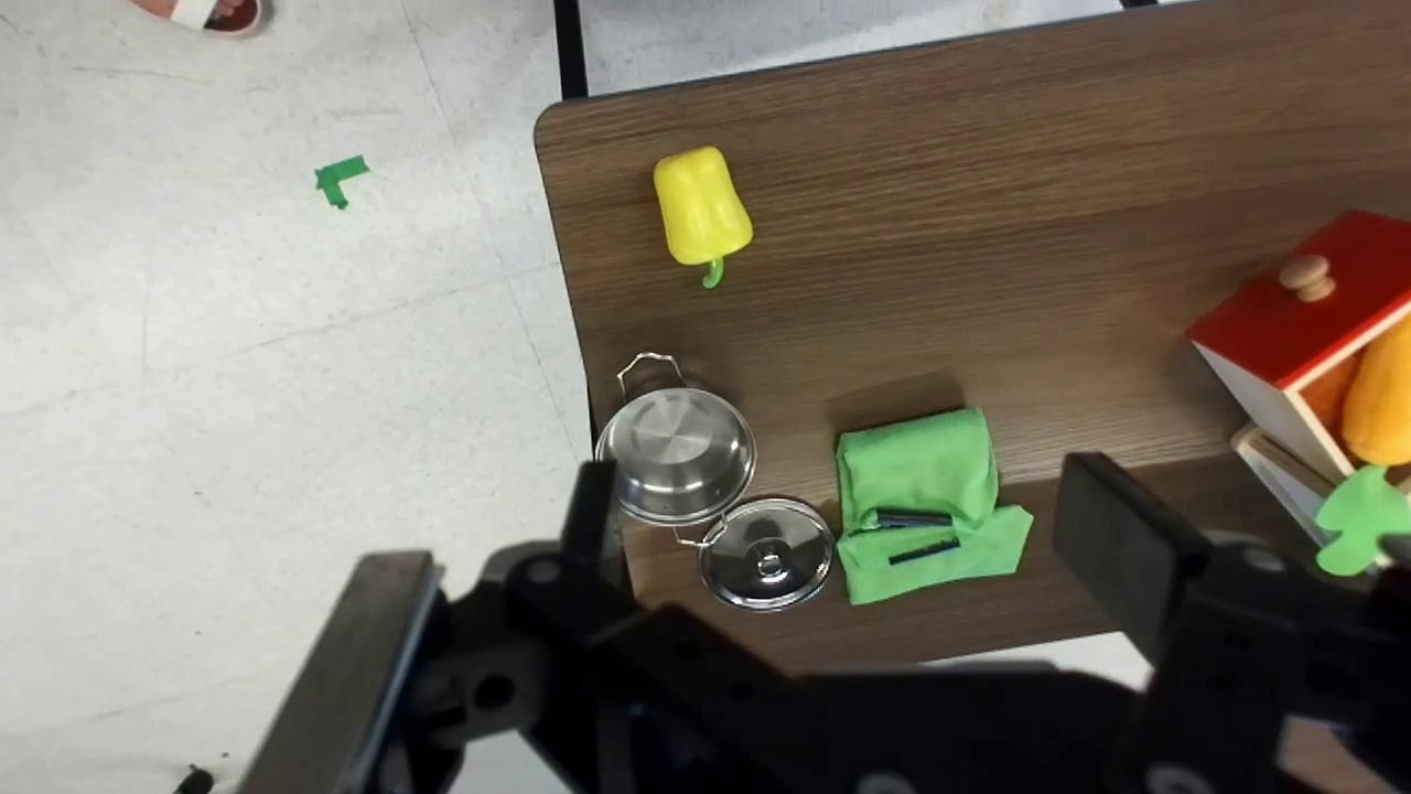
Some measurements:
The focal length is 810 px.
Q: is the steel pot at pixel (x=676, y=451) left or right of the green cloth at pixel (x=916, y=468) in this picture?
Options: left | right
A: left
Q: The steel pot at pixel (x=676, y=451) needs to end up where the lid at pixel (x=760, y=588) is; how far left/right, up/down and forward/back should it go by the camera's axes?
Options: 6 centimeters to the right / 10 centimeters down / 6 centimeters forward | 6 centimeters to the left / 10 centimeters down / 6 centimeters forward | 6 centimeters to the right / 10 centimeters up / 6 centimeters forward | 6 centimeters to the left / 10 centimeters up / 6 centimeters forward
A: 6 centimeters to the right / 10 centimeters down / 6 centimeters forward
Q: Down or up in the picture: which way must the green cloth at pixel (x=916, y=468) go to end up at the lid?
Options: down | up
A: down
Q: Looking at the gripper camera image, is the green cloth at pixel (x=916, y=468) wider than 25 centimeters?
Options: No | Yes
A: No
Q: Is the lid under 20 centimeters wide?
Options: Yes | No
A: Yes
